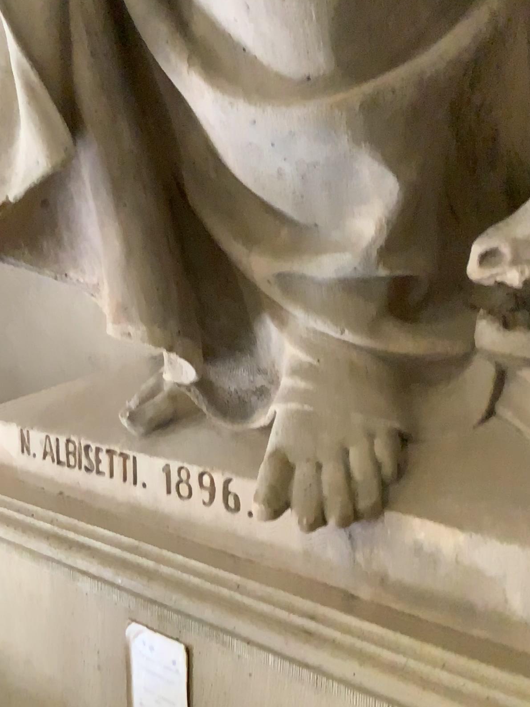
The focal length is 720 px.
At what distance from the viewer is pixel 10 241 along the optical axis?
46.2 inches

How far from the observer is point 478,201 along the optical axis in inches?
45.7

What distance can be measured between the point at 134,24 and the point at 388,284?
0.53 meters

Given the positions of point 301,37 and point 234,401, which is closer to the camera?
point 301,37

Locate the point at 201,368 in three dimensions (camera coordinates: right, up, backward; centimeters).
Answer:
(-10, -2, -118)

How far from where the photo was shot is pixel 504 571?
85cm

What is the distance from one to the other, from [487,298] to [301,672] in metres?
0.61

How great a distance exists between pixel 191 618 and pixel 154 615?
0.29 ft

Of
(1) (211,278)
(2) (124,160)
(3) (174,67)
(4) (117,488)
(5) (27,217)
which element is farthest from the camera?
(4) (117,488)

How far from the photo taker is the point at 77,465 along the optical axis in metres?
1.39

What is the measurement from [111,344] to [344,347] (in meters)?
1.51

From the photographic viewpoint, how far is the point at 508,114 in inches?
46.8

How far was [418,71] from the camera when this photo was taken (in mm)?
901

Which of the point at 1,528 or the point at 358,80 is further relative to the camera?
the point at 1,528

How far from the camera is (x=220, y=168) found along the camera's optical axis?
43.5 inches

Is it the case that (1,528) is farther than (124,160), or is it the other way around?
(1,528)

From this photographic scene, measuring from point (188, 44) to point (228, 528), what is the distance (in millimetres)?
723

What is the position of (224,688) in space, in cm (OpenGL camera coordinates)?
(-6, -49, -105)

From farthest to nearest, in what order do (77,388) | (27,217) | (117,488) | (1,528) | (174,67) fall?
(77,388) → (1,528) → (117,488) → (27,217) → (174,67)

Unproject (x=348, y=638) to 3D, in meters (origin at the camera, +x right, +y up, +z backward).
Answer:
(0.11, -0.36, -0.91)

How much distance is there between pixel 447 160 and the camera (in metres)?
1.15

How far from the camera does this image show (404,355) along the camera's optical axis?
3.47 feet

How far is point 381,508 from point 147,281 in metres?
0.46
